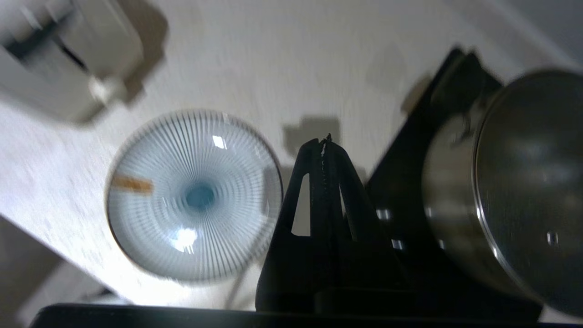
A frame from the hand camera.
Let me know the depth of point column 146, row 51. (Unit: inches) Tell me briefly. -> It's about 15.1 inches away.
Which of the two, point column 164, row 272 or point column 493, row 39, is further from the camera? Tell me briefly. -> Point column 493, row 39, by depth.
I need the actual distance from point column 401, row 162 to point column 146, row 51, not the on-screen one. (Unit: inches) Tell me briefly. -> It's about 14.7 inches.
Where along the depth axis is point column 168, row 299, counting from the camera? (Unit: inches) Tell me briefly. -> The depth is 12.8 inches.
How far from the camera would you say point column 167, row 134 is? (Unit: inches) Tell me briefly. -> Point column 167, row 134 sits about 14.3 inches away.
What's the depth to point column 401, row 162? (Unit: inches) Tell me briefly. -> Depth: 16.1 inches.
